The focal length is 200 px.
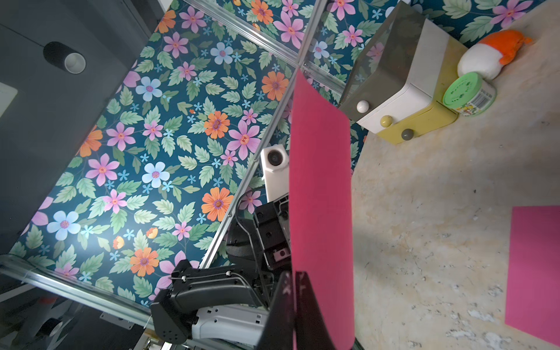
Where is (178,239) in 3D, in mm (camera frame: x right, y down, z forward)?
(-394, 230, 697)

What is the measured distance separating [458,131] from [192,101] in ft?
2.596

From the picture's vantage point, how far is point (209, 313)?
0.391 m

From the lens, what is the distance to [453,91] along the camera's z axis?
0.409 metres

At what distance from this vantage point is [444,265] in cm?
33.2

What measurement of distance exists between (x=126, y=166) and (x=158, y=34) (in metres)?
0.448

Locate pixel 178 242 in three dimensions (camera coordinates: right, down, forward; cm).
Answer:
(-39.3, 24.0, 69.6)

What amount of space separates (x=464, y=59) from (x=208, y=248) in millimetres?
865

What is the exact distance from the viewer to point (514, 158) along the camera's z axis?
0.302 m

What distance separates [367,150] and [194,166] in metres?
0.666

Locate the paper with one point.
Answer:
(321, 181)

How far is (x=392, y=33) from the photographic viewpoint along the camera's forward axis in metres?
0.421

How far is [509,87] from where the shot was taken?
1.178 ft

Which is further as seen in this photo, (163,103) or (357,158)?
(357,158)

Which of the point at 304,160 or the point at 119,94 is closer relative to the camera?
the point at 304,160

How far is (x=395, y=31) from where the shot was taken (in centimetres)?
42.3

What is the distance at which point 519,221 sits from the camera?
10.52 inches

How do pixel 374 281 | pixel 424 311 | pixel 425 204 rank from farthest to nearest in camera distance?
pixel 374 281, pixel 425 204, pixel 424 311
